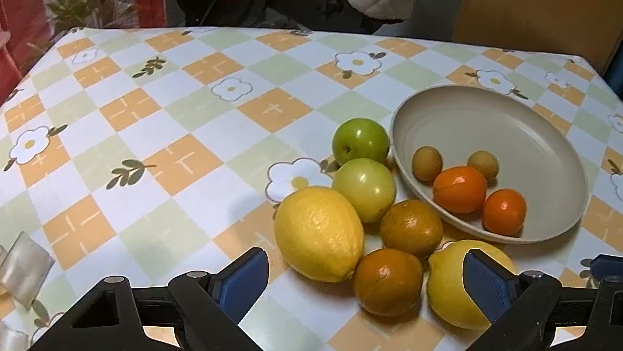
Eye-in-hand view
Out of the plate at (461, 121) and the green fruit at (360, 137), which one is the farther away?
plate
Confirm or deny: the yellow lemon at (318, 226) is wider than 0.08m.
No
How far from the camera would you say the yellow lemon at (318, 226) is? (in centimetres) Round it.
22
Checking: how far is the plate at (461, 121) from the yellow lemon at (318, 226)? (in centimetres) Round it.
22
